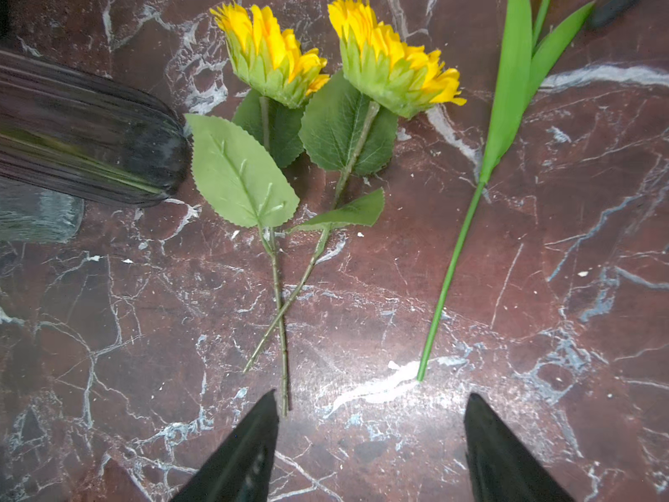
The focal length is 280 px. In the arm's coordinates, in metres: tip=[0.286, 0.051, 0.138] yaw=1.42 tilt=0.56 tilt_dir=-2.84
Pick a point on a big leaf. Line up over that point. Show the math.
Big leaf: at (340, 215)
Where the gripper would land: (414, 323)
Offset right in the image ≈ -0.049 m
Offset up in the image ≈ 0.076 m
Image right, in the arm's axes = (cos(yaw), sin(yaw)) = (cos(1.42), sin(1.42)) = (0.150, 0.989)
Image up, in the arm's axes = (-sin(yaw), cos(yaw)) = (-0.989, 0.150)
Move = offset right · image right + offset up · image up = -0.049 · (0.150, 0.989) + 0.076 · (-0.989, 0.150) = (-0.083, -0.037) m
Goal = tip + move = (0.286, 0.051) + (-0.083, -0.037) = (0.203, 0.014) m
Distance to move = √((-0.083)² + (-0.037)²) = 0.091 m
Already lined up (within 0.02 m)? 0.091 ≥ 0.02, so no
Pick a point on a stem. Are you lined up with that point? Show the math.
Stem: at (480, 187)
Where the gripper would land: (414, 323)
Offset right in the image ≈ 0.048 m
Offset up in the image ≈ 0.095 m
Image right, in the arm's axes = (cos(yaw), sin(yaw)) = (cos(1.42), sin(1.42)) = (0.150, 0.989)
Image up, in the arm's axes = (-sin(yaw), cos(yaw)) = (-0.989, 0.150)
Move = offset right · image right + offset up · image up = 0.048 · (0.150, 0.989) + 0.095 · (-0.989, 0.150) = (-0.087, 0.062) m
Goal = tip + move = (0.286, 0.051) + (-0.087, 0.062) = (0.199, 0.113) m
Distance to move = √((-0.087)² + 0.062²) = 0.107 m
Lined up (within 0.02 m)? 0.107 ≥ 0.02, so no
